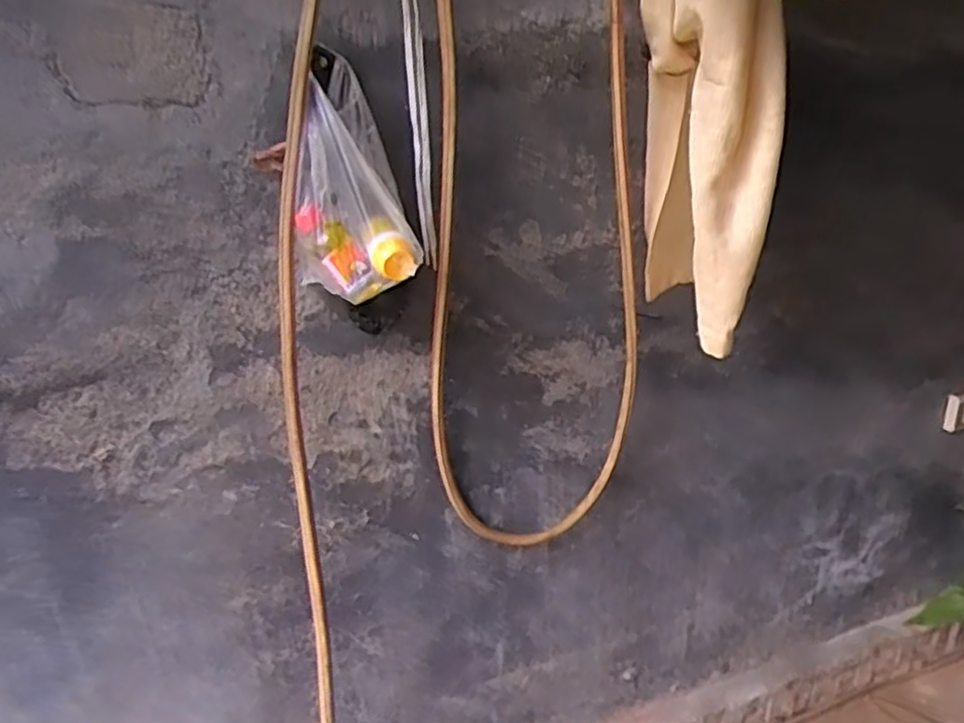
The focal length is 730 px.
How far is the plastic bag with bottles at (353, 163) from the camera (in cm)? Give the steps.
Edges: (309, 75), (387, 290)
Actual size ≈ 29.0 cm
Size in the image = √((387 − 309)² + (290 − 75)²) = 229 px
Distance = focal length × actual size / size in the image = 730 × 29.0 / 229 = 92.4 cm
